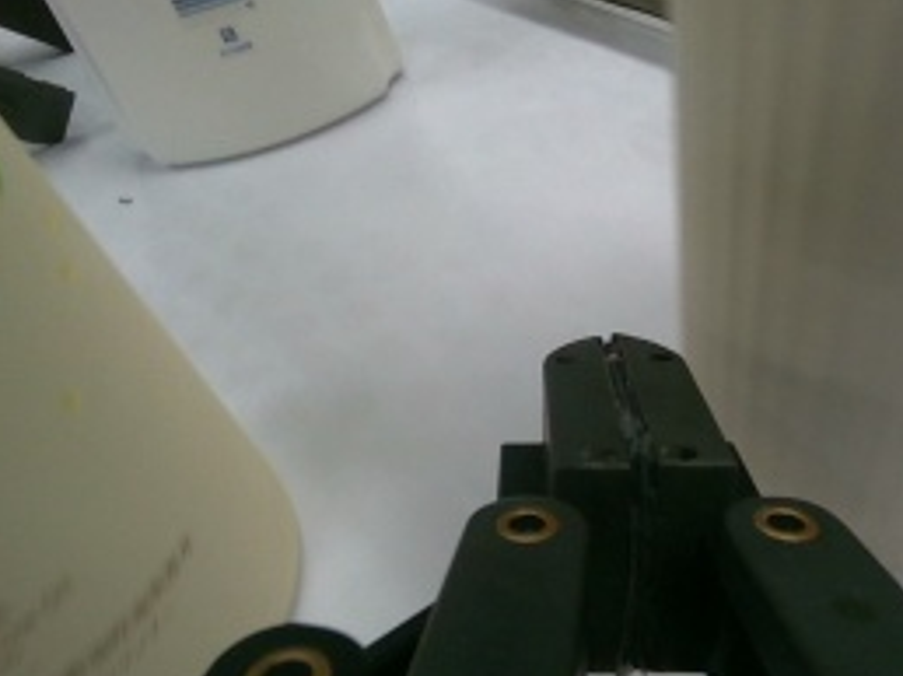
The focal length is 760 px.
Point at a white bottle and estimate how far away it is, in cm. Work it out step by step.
Position in the image: (229, 33)
Opposite edges: (82, 50), (397, 50)
Size in pixels = 397 - 82 = 315 px
Physical size ≈ 10.1 cm
Depth = focal length · physical size / size in pixels = 760 · 10.1 / 315 = 24.4 cm
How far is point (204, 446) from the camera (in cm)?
13.2
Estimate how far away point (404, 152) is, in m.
0.253
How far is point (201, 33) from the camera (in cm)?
23.4
